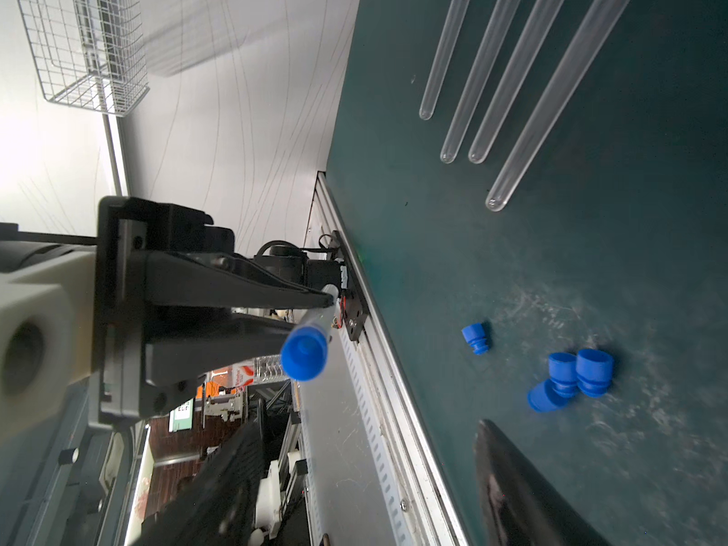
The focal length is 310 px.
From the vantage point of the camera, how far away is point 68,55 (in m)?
0.451

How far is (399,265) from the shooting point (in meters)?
0.365

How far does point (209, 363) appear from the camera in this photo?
0.137m

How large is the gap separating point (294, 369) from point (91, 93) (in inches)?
24.84

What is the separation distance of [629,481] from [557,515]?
0.461ft

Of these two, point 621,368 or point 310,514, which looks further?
point 310,514

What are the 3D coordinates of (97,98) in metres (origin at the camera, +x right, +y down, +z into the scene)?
(-0.432, -0.263, 0.485)

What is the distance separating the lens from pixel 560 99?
19.1cm

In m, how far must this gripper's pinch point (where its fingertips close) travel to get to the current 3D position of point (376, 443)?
0.329

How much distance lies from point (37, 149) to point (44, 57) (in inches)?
6.50

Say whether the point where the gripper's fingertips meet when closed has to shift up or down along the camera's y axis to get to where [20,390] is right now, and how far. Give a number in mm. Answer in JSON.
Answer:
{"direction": "up", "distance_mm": 22}

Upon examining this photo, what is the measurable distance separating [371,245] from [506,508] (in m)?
0.371

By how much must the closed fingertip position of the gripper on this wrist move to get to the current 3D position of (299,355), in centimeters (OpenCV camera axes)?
(-2.1, -2.4, 0.3)

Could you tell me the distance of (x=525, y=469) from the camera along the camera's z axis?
0.077 meters

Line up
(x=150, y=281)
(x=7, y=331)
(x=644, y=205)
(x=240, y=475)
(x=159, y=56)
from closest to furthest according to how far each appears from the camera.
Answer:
(x=7, y=331) < (x=240, y=475) < (x=150, y=281) < (x=644, y=205) < (x=159, y=56)

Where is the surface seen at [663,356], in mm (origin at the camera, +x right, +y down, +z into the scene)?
(139, 36, 144)

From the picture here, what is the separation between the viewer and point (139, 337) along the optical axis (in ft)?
0.435

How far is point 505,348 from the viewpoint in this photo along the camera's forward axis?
22.5cm

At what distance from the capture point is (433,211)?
0.306 metres

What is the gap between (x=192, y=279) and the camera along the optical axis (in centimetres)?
13.4

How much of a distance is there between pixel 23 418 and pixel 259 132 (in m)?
0.628

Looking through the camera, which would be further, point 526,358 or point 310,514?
point 310,514

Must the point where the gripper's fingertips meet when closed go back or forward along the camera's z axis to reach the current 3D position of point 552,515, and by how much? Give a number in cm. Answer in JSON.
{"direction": "back", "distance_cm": 3.3}

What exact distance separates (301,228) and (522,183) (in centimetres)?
62.0

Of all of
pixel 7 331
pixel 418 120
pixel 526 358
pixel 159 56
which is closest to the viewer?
pixel 7 331

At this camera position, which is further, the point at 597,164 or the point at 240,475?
the point at 597,164

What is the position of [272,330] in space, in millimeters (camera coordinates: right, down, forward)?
(-43, 25, 145)
